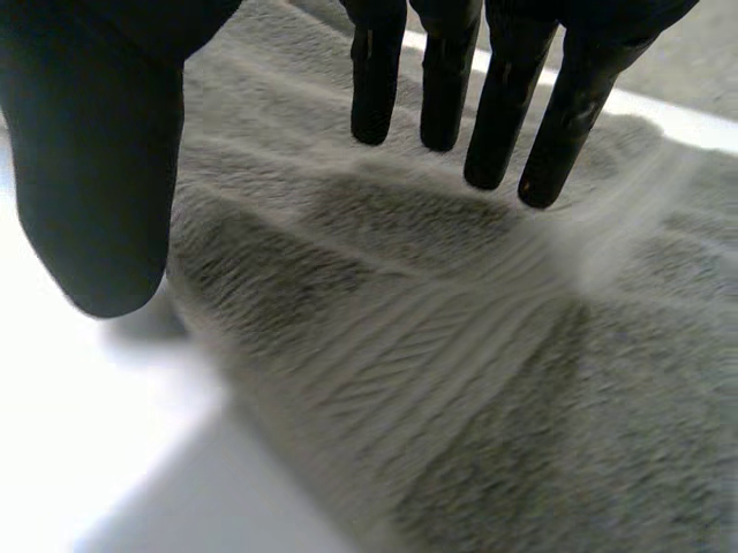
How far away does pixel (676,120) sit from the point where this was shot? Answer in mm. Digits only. 465
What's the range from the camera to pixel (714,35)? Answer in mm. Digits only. 514
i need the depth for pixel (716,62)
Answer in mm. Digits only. 523
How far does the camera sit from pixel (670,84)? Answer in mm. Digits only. 552
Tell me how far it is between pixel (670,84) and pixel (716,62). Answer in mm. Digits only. 46
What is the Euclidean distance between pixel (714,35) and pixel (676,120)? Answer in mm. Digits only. 145
